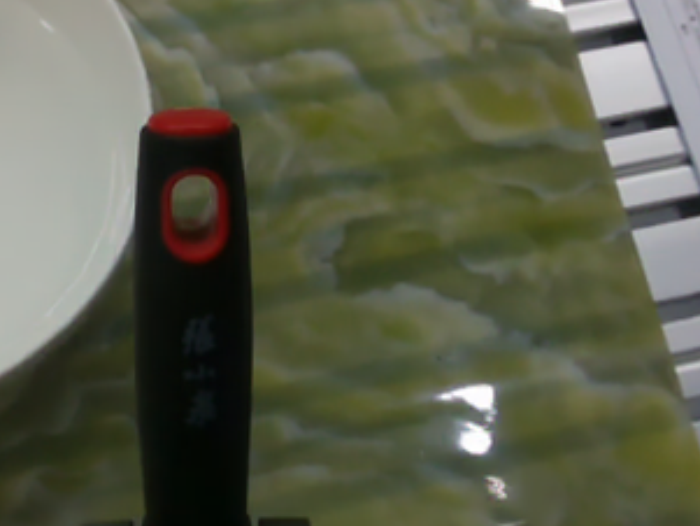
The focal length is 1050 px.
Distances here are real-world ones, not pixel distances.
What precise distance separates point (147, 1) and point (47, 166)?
0.096m

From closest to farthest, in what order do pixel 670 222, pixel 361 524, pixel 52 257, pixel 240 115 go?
pixel 52 257 < pixel 361 524 < pixel 240 115 < pixel 670 222

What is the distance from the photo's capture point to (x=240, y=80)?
0.430 metres

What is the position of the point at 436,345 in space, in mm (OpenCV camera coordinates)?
(33, 32, 422)

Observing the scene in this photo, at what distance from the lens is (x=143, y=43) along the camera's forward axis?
0.425 metres

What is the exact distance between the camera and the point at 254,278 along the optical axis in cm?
41.3

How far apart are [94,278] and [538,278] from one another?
19.3cm

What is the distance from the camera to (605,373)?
1.424 ft

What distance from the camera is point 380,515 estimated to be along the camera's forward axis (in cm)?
40.2

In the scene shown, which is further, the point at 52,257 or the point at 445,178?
the point at 445,178

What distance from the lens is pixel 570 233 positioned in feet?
1.460

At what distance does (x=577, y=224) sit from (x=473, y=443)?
0.101m

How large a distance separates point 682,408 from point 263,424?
167 millimetres

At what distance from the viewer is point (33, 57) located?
37.5cm

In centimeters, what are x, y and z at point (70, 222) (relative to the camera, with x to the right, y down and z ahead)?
(-9.9, -1.4, 36.4)

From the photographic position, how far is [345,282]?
16.53 inches

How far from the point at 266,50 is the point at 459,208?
103mm

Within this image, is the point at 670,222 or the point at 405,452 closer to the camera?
the point at 405,452

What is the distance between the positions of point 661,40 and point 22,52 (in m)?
0.273

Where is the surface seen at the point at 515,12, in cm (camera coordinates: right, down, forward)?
(7.0, -10.8, 46.4)

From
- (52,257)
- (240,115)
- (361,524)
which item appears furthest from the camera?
(240,115)

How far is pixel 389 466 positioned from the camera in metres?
0.407
